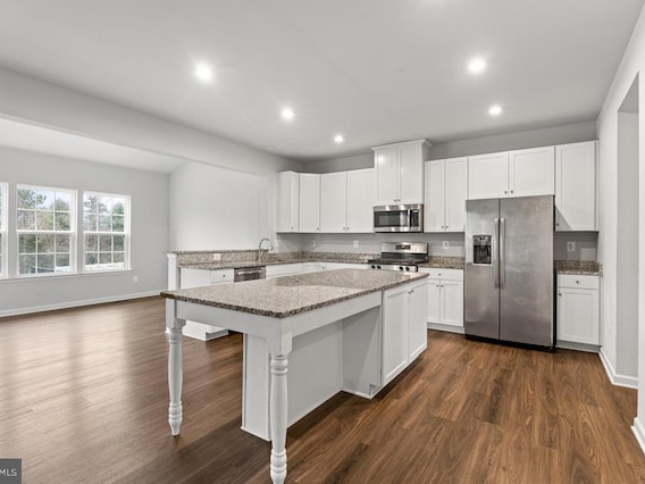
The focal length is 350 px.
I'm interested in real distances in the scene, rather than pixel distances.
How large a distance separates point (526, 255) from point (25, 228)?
747 centimetres

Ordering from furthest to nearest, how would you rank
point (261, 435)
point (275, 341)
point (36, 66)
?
point (36, 66) > point (261, 435) > point (275, 341)

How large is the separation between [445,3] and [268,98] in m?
1.91

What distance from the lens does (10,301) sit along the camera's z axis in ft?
17.6

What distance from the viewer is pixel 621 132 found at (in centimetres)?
305

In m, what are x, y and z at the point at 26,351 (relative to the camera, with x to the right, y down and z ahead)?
(-3.20, 1.18, 3.65)

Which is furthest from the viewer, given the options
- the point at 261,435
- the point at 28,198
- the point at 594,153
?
the point at 28,198

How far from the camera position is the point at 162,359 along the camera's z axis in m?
3.53

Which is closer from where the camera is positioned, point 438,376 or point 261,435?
point 261,435

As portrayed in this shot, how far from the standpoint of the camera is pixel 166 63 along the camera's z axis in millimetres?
2799

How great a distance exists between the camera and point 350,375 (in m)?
2.82

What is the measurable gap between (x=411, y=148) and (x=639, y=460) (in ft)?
13.2

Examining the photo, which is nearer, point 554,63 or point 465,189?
point 554,63

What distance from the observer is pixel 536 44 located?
8.69ft

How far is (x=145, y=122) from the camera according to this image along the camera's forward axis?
12.8 feet

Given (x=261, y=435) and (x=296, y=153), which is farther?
(x=296, y=153)

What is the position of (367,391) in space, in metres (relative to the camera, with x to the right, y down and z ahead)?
(0.34, 1.15, 2.74)

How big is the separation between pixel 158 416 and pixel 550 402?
9.35ft

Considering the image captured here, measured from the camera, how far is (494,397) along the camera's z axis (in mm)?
2796

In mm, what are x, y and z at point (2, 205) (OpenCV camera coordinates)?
(-5137, -591, 5414)

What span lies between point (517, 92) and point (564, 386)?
269cm

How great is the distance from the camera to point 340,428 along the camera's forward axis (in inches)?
89.6

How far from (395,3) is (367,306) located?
1.93 meters
